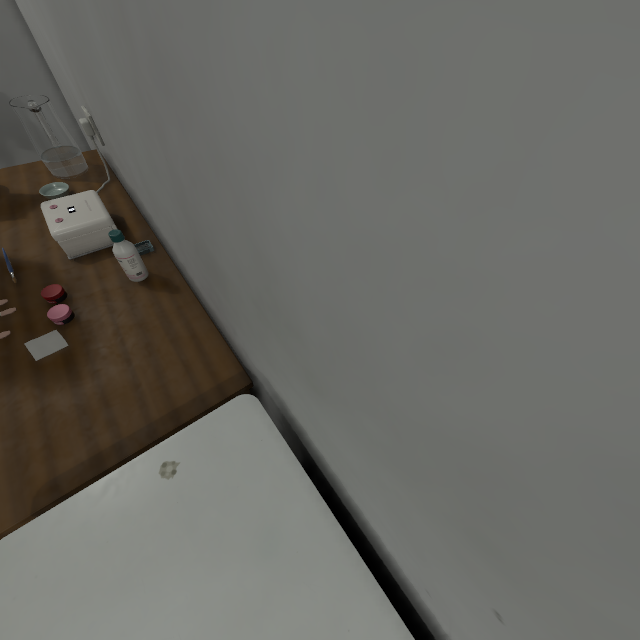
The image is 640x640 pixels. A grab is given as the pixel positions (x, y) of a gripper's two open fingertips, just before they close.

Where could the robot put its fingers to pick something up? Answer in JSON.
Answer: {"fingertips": [[48, 325], [78, 308]]}

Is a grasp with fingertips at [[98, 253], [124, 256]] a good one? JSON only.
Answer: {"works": false, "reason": "misses"}

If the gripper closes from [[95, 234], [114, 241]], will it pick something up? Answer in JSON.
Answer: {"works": false, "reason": "finger_hits_object"}

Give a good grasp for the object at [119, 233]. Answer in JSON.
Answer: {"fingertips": [[109, 248], [133, 241]]}

